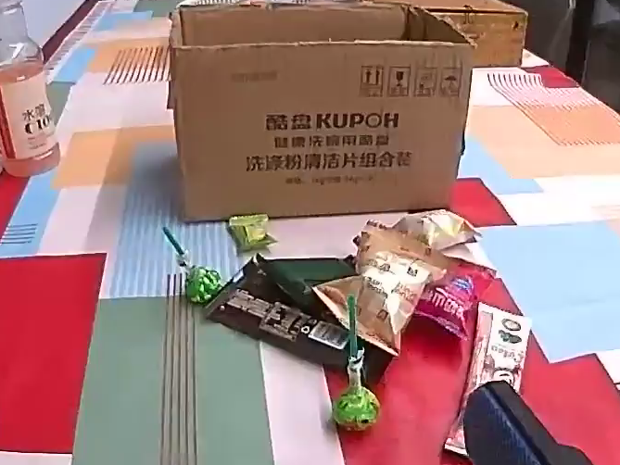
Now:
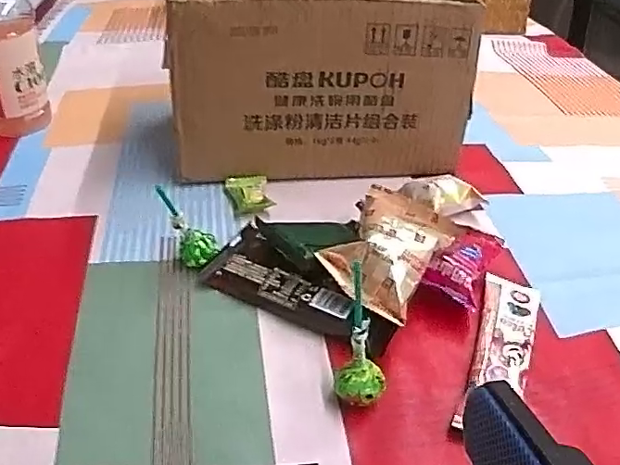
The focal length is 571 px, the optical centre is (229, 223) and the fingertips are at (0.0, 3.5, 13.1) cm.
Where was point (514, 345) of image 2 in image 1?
[505, 371]
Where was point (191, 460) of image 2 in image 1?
out of view
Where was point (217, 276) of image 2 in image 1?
[221, 310]
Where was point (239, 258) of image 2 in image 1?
[242, 293]
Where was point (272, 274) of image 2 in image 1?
[273, 308]
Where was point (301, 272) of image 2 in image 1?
[301, 306]
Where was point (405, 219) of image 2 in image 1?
[399, 253]
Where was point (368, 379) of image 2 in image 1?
[364, 406]
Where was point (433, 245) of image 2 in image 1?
[425, 277]
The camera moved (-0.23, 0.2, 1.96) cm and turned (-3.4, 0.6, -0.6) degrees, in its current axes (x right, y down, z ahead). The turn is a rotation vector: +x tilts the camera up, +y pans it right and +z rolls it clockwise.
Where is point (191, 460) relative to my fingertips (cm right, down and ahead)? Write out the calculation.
In image 1: out of view, so can't triangulate
Depth by eye ≈ 26.4 cm
Right of the camera ≈ -1.9 cm
Down from the camera ≈ 11.7 cm
Offset = (right, down, depth) - fingertips = (-1.9, 11.7, 26.4) - (0.0, 3.5, 13.1) = (-1.9, 8.2, 13.3) cm
Between the fingers? no
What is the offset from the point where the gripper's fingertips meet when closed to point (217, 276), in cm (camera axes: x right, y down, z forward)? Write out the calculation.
In image 1: (221, 310)
Lens distortion: small
Without the rotation = (221, 310) rotated by (3.4, -0.6, 0.6) degrees = (214, 275)
Parallax in x = 214 - 217 = -3 px, too small to triangulate
Depth by eye ≈ 36.0 cm
Right of the camera = (x - centre x) × depth / focal length = (217 - 229) × 36.0 / 571 = -0.8 cm
Down from the camera = (y - centre y) × depth / focal length = (276 - 223) × 36.0 / 571 = 3.3 cm
Offset = (right, down, depth) - fingertips = (-0.8, 3.3, 36.0) - (0.0, 3.5, 13.1) = (-0.8, -0.2, 22.9) cm
Between the fingers? no
